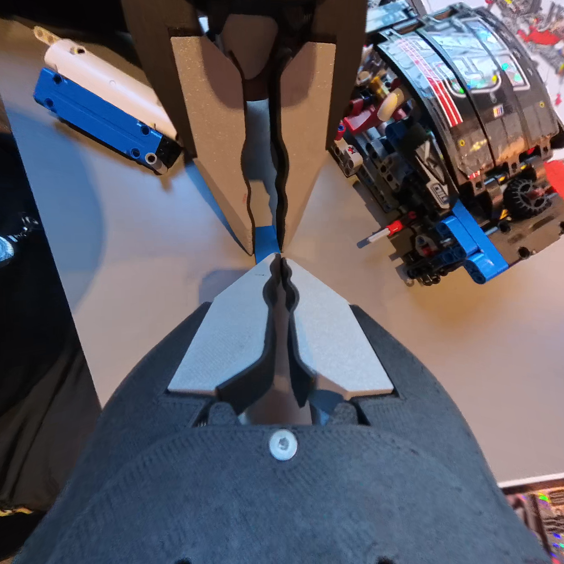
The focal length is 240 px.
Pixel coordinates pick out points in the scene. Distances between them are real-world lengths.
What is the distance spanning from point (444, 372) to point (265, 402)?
0.389 feet

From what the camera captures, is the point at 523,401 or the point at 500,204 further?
the point at 523,401

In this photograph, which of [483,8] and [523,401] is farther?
[523,401]

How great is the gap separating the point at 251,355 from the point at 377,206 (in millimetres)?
155

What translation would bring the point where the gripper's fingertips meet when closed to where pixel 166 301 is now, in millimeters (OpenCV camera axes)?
(-74, 26, 0)

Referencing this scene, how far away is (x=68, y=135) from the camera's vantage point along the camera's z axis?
0.172 m

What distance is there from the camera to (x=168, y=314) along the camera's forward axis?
0.151 m

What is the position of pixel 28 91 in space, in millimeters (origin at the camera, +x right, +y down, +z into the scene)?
(-189, -142, 177)

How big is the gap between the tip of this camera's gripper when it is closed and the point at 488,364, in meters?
0.155

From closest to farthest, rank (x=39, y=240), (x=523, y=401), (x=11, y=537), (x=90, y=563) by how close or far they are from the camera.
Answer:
(x=90, y=563) < (x=523, y=401) < (x=39, y=240) < (x=11, y=537)

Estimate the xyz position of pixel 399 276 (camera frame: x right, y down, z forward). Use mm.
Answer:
(83, -4, 168)

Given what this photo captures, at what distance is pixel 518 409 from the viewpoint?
6.02 inches

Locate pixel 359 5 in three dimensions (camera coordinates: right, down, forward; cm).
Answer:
(3.1, -11.1, 9.5)

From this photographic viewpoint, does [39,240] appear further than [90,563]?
Yes

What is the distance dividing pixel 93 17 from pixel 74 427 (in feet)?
1.100

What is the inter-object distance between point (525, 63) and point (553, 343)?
0.174m

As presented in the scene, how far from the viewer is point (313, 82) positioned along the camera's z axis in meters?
0.105

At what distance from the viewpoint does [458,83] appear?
118 mm

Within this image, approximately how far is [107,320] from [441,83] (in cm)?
22.6

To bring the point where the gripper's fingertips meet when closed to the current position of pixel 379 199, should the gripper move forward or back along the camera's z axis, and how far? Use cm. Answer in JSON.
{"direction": "forward", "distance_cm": 2.1}

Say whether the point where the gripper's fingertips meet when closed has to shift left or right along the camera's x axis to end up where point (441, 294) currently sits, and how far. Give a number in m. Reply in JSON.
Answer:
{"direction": "right", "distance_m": 0.113}

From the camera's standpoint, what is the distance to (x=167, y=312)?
0.152 meters

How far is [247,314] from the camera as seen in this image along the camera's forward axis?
9.0 cm

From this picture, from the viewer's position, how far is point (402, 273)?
169 mm

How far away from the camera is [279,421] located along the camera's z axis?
0.142 m

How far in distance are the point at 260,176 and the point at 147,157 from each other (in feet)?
0.247

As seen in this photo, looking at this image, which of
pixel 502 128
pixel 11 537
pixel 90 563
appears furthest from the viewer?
pixel 11 537
